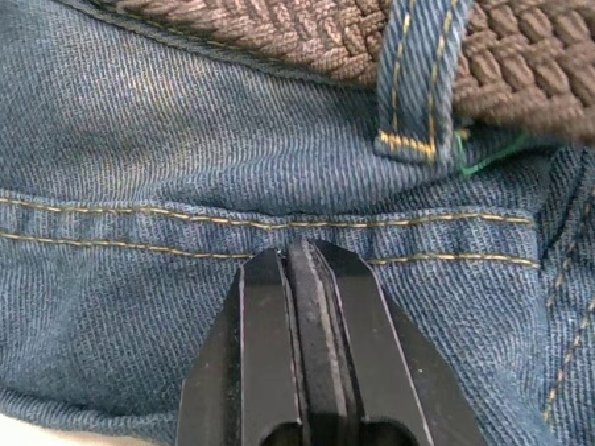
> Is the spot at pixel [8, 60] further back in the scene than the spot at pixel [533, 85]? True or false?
True
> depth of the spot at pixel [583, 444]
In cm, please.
9
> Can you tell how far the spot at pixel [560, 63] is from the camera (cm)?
8
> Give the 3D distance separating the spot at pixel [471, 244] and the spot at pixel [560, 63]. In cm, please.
3
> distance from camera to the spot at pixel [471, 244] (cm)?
9
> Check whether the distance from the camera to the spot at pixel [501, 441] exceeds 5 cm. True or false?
True
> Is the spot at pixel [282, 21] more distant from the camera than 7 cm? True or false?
True
